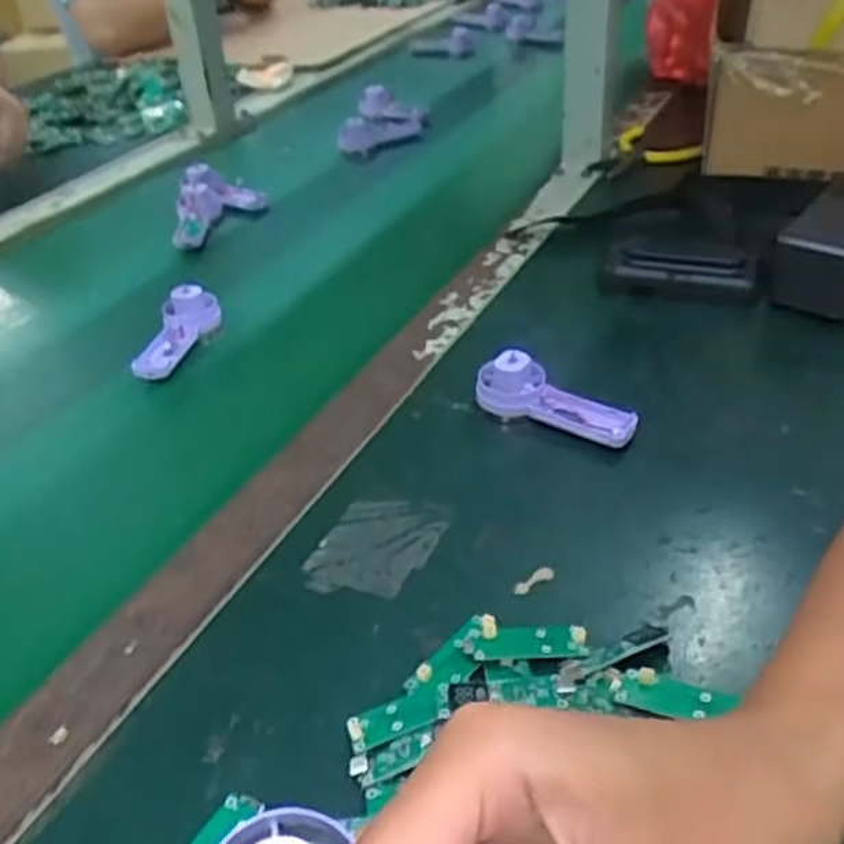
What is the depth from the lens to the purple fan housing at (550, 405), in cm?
47.8
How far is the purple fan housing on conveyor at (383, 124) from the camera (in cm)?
93.2
